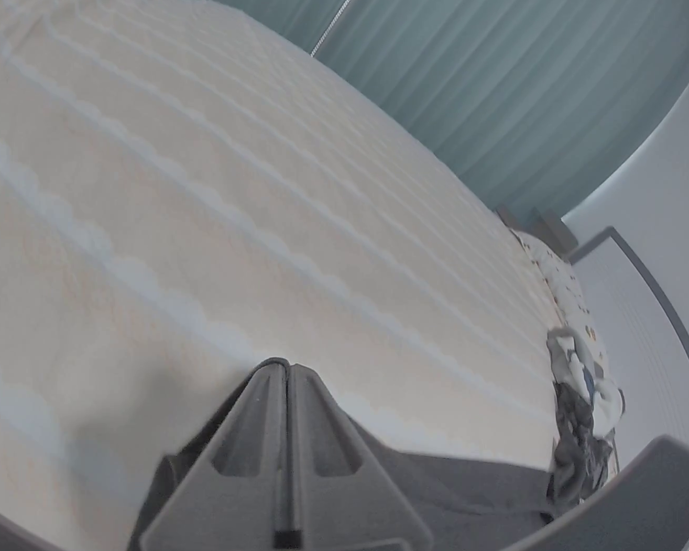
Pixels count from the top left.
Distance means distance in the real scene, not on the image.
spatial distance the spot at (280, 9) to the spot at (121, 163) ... 137.7 centimeters
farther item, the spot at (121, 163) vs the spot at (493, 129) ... the spot at (493, 129)
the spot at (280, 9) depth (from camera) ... 87.1 centimeters
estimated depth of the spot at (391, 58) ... 102.9 centimeters
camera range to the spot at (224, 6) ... 60.0 centimeters
